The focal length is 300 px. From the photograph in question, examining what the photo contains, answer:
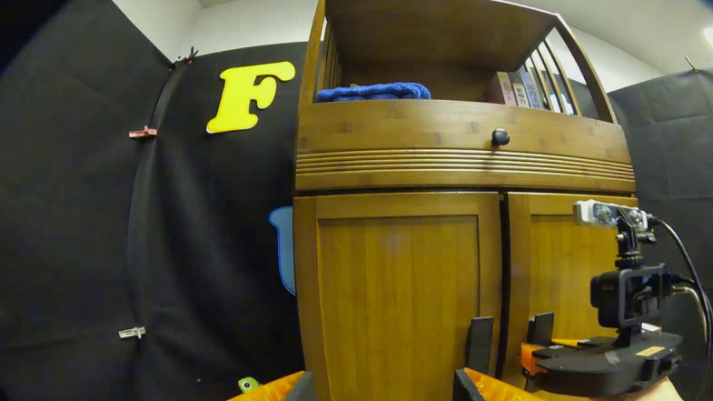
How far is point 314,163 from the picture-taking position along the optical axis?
1.277 feet

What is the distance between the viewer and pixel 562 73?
0.519 m

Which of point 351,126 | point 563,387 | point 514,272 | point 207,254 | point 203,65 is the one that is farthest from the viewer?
point 203,65

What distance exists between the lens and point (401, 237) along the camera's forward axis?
14.42 inches

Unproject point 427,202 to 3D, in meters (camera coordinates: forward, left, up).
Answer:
(0.366, -0.091, -0.002)

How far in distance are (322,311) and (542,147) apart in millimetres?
415

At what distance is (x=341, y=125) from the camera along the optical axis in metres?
0.401

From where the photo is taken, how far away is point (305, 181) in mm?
385

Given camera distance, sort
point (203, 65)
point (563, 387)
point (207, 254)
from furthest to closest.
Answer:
point (203, 65)
point (207, 254)
point (563, 387)

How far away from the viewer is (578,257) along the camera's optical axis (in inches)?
13.06

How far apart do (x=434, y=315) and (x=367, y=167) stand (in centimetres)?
24.0

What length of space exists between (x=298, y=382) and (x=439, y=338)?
284mm

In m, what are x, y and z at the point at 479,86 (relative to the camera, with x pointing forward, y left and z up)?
(0.808, -0.375, 0.427)

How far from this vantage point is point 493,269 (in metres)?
0.346

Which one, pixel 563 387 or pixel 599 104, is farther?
pixel 599 104

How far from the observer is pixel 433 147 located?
1.247 feet

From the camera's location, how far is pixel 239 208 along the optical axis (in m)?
0.813

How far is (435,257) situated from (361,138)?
8.17 inches

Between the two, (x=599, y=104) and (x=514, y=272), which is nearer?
(x=514, y=272)

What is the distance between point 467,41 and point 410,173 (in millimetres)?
614

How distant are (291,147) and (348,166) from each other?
511 millimetres

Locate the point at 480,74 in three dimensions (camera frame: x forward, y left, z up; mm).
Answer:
(812, -385, 487)
